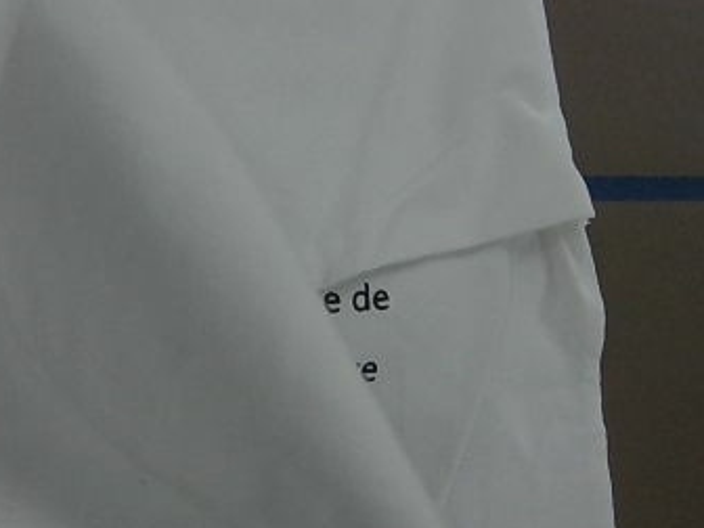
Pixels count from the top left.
Q1. How far would I have to move to get from the point at (296, 216) to the point at (61, 380) in a straight line?
Options: 8.9 cm | 5.0 cm
A1. 8.9 cm

Q2. Let me know the depth of the point at (625, 309).
Options: 25.0 cm | 37.8 cm
A2. 37.8 cm

Q3. Which lies at a shorter distance from the camera: the point at (229, 101) or the point at (573, 422)?
Options: the point at (573, 422) | the point at (229, 101)
A3. the point at (229, 101)

